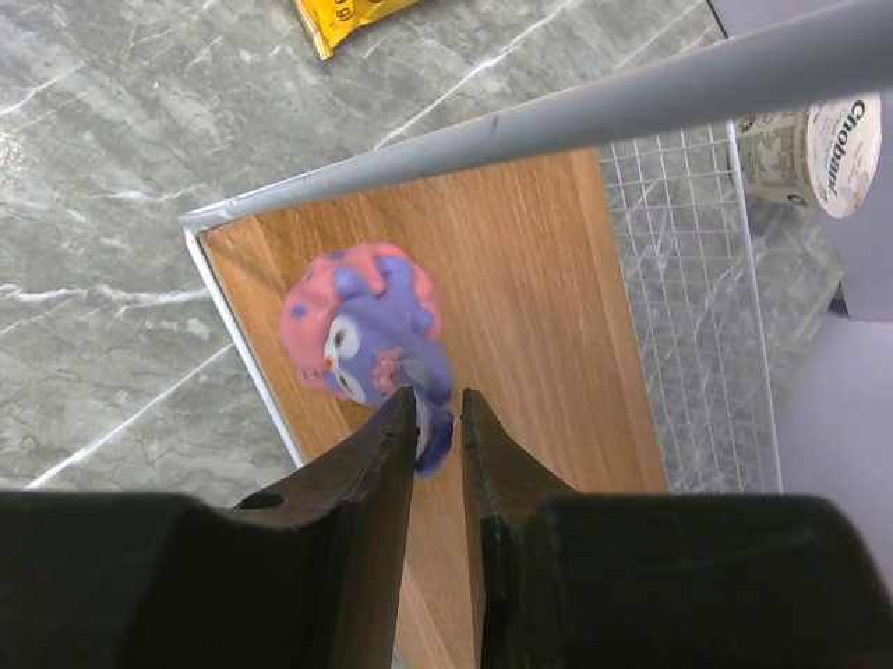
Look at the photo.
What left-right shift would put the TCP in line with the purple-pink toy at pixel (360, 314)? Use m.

Left by 0.023 m.

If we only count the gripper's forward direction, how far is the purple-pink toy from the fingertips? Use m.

0.026 m.

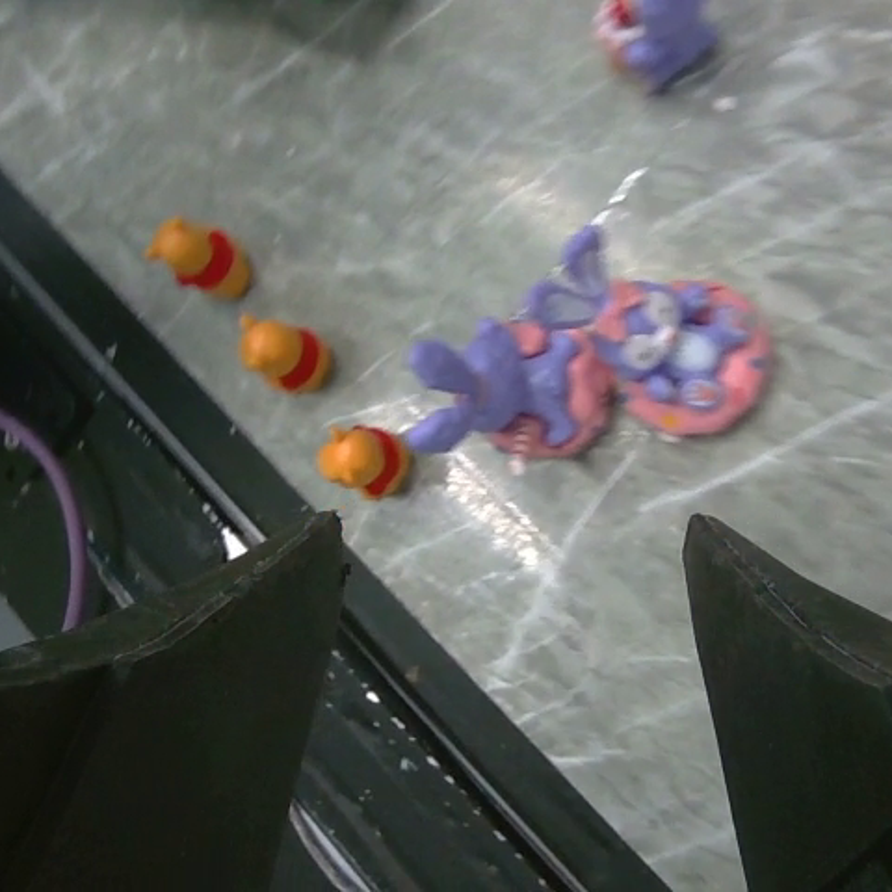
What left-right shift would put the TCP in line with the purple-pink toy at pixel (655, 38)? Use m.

Right by 0.049 m.

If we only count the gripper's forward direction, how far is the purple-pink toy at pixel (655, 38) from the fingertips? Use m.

0.222 m.

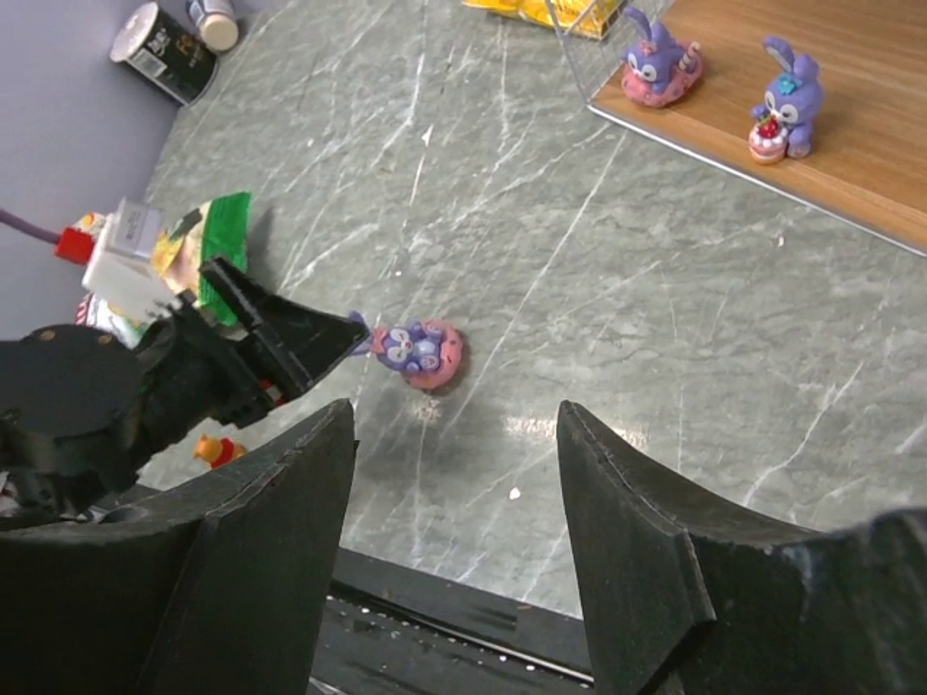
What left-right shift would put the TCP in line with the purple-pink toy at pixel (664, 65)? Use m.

Right by 0.146 m.

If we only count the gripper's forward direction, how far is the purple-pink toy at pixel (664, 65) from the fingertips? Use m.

0.358 m.

